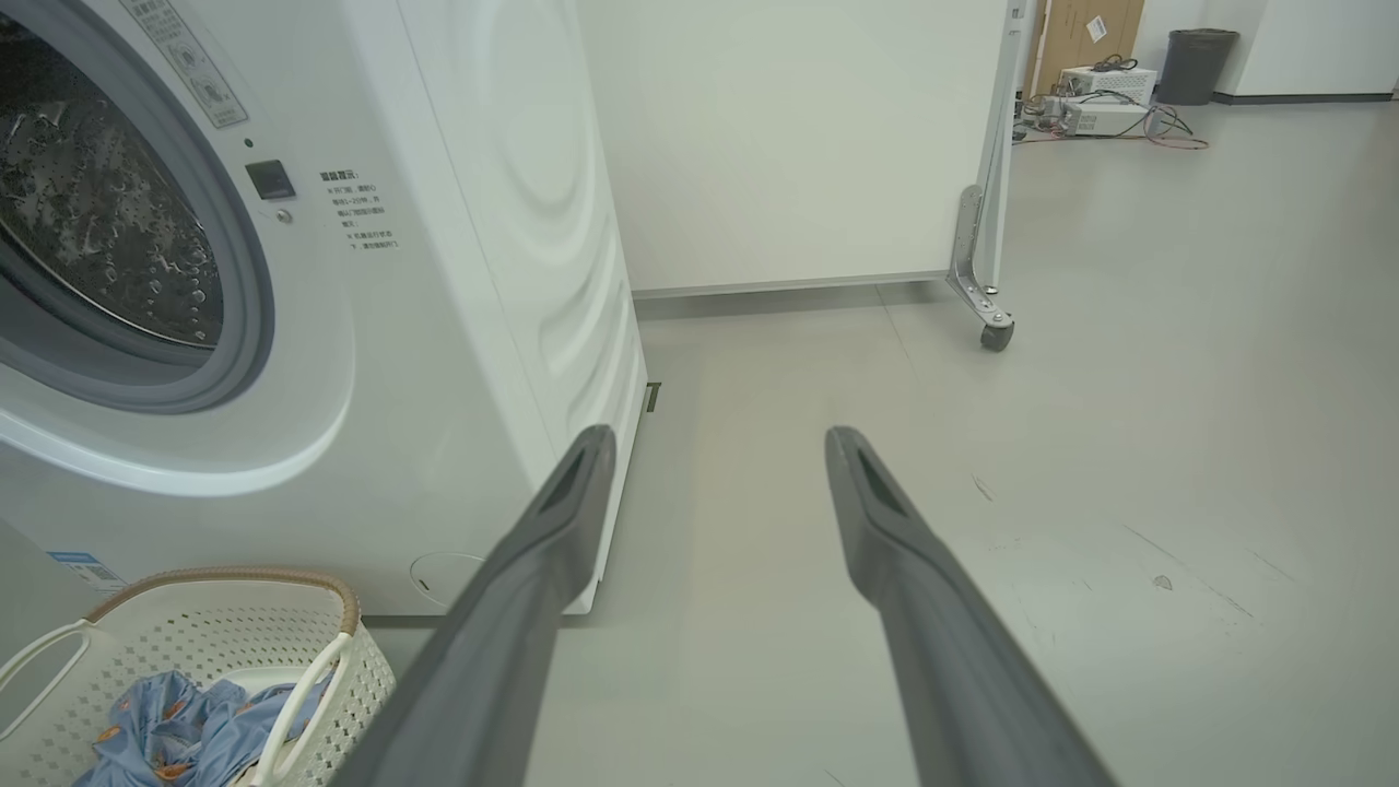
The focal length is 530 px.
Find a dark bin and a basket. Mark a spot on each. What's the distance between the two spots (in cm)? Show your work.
Dark bin: pixel (1197, 53), depth ≈ 203.5 cm
Basket: pixel (255, 626), depth ≈ 53.6 cm
Offset in the image plane ≈ 305.6 cm
Depth offset = 203.5 - 53.6 = 149.9 cm
Distance = sqrt(offset in the image plane^2 + depth offset^2) = sqrt(305.6^2 + 149.9^2) = 340.4 cm
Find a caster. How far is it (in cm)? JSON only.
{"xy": [992, 335], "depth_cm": 89.1}
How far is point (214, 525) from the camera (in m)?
0.489
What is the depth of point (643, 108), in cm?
83.9
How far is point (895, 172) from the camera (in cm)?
89.2
